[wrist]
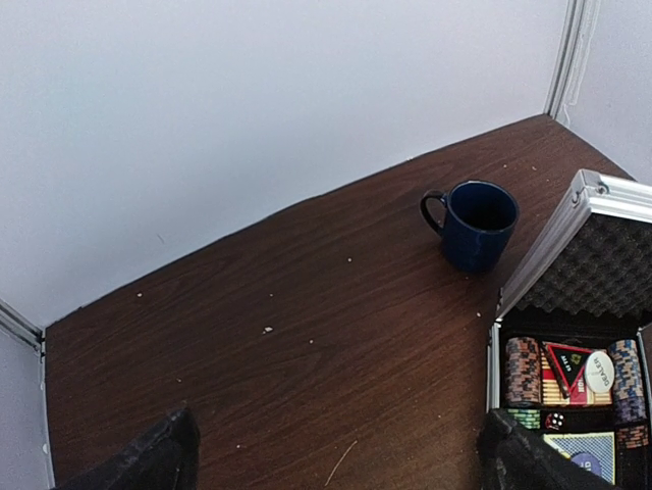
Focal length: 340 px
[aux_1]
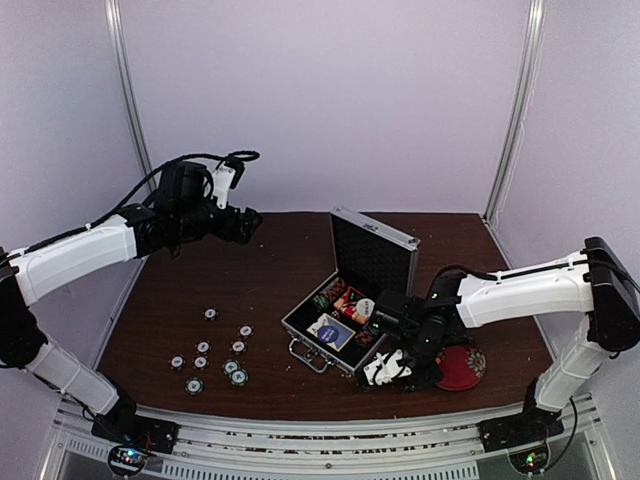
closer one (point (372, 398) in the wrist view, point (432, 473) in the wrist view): point (432, 473) in the wrist view
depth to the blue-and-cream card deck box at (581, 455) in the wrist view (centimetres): 23.7
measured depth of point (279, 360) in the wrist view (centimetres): 37.1
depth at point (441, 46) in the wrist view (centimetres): 44.2
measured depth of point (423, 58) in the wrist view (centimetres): 44.5
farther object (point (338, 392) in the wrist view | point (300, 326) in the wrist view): point (300, 326) in the wrist view
